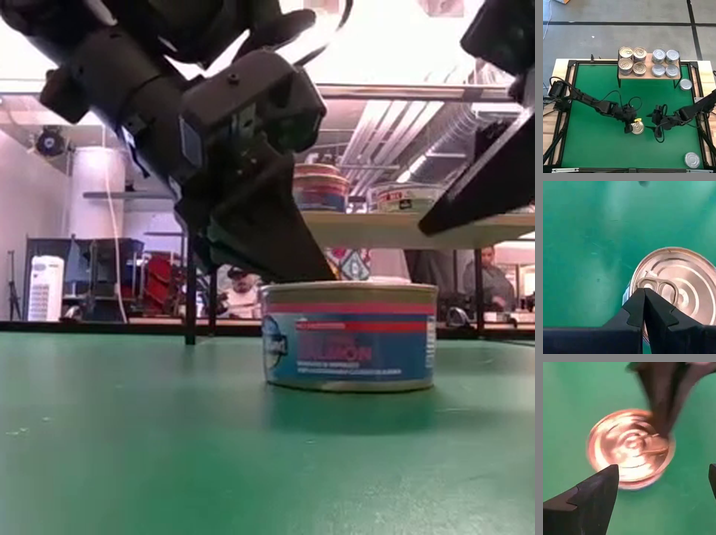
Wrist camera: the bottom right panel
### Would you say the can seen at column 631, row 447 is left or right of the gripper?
left

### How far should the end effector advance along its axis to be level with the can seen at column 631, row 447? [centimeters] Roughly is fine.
around 8 centimeters

